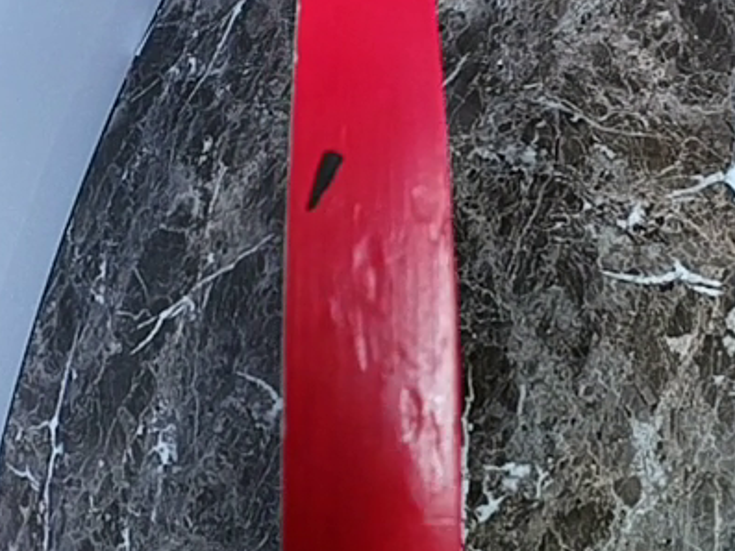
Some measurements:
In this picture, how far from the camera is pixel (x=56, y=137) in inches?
about 24.0 in
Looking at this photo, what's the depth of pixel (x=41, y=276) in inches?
about 24.9 in
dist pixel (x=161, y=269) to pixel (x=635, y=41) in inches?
about 16.3 in
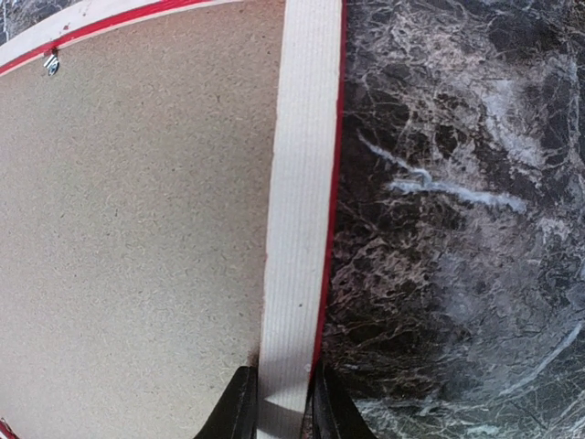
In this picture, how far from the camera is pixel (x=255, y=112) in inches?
about 3.8 in
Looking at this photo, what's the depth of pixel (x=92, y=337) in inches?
about 4.8 in
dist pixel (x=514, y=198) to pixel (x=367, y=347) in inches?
about 2.7 in
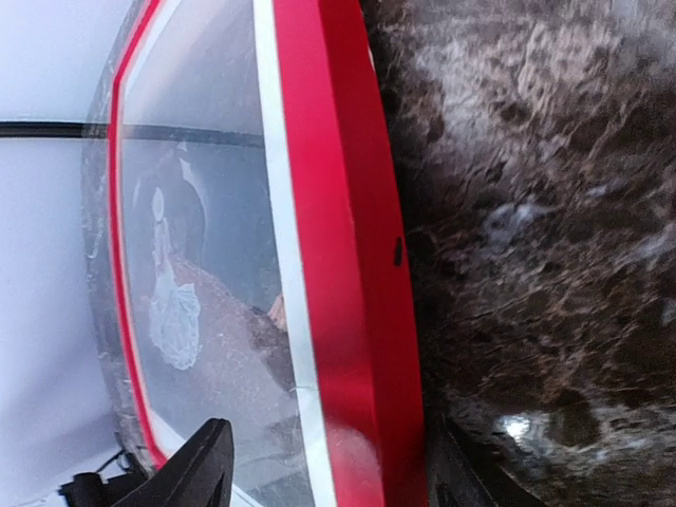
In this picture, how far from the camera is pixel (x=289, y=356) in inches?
about 5.2 in
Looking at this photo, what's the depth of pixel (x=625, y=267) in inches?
about 2.5 in
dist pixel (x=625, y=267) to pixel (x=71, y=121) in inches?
about 37.8 in
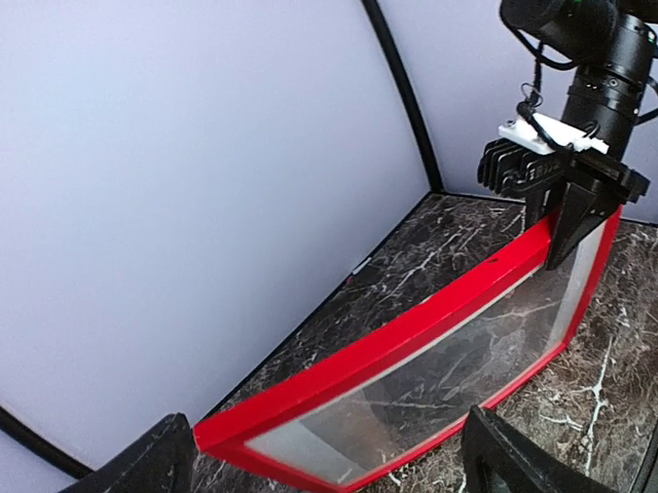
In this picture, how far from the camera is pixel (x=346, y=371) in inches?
about 8.5 in
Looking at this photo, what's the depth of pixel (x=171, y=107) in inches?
about 21.7 in
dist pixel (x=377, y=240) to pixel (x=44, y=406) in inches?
about 34.4 in
